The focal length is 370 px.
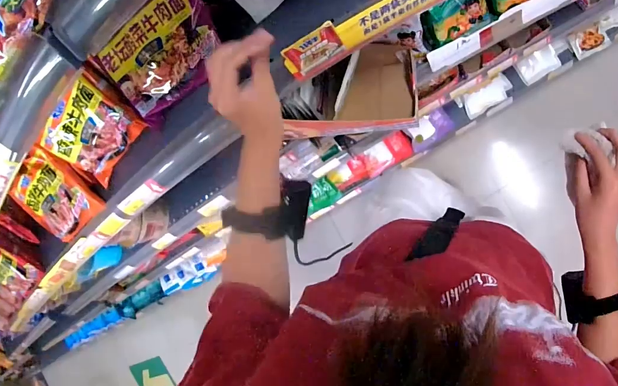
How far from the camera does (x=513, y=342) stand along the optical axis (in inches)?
7.83

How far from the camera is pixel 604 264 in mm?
306

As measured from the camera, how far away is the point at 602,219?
303 mm

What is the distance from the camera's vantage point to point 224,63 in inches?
12.10

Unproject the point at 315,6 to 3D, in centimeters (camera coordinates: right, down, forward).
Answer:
(-0.2, -21.4, 38.8)

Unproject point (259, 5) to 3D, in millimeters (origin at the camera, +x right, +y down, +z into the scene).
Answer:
(-71, -219, 400)

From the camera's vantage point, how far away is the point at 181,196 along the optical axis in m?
0.771

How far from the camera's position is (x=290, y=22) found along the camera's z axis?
0.401m

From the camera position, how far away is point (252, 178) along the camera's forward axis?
36.7 centimetres

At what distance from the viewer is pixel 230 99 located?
319mm

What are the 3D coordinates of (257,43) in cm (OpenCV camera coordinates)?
(-5.2, -12.8, 30.5)

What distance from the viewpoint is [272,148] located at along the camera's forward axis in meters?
0.365
